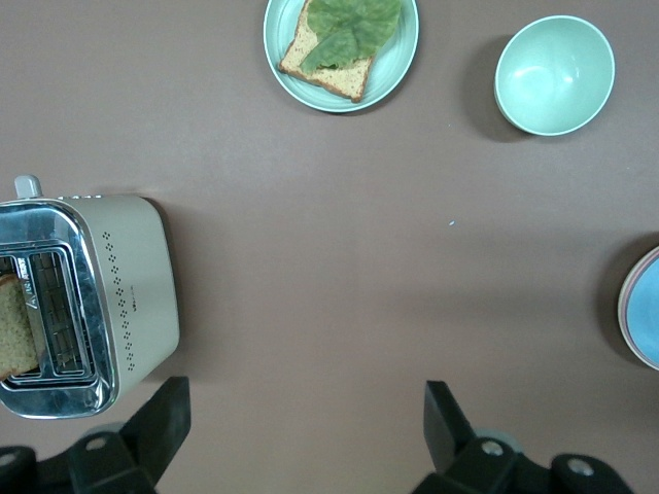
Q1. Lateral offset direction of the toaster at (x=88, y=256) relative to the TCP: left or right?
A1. Left.

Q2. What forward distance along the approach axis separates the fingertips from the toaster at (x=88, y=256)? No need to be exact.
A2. Approx. 26 cm.

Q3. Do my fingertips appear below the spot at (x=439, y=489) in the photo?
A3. No.

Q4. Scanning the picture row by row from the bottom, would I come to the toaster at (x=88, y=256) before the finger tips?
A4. No.

